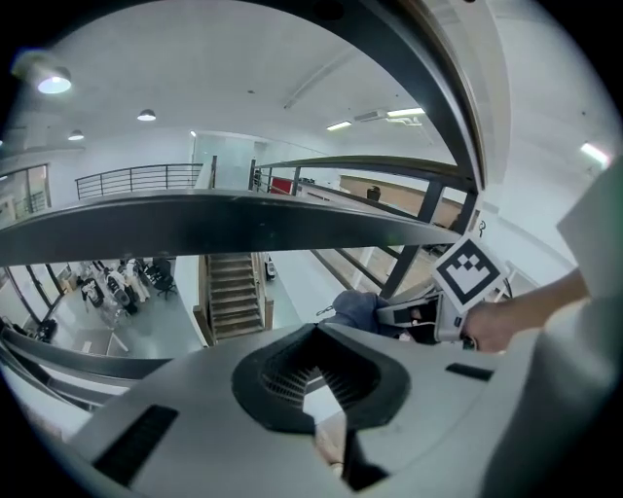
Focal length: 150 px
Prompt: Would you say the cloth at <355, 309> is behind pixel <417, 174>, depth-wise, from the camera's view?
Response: no

